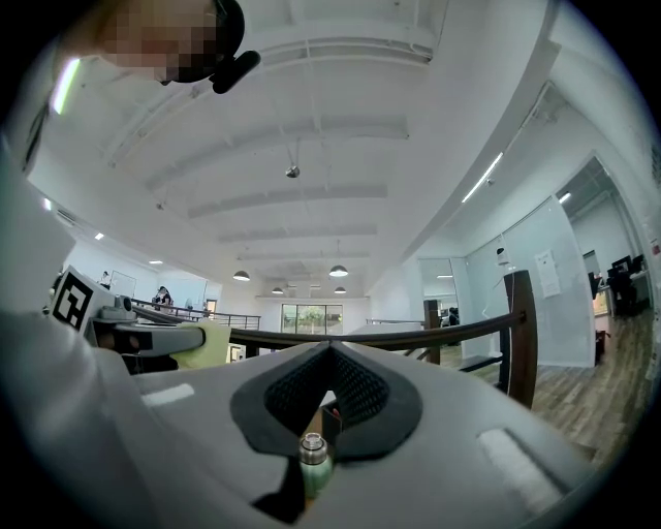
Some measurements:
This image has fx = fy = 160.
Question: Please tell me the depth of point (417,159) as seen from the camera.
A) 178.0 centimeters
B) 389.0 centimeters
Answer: A)

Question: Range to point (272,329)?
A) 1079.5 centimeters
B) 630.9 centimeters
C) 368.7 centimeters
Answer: B)

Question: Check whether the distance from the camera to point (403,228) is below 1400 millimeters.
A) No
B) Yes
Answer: A)

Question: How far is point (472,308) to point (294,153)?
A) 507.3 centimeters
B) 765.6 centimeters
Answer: A)

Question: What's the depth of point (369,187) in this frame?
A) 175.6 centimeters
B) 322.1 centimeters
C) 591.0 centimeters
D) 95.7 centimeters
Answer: B)

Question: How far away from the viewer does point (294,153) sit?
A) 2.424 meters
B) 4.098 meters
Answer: A)

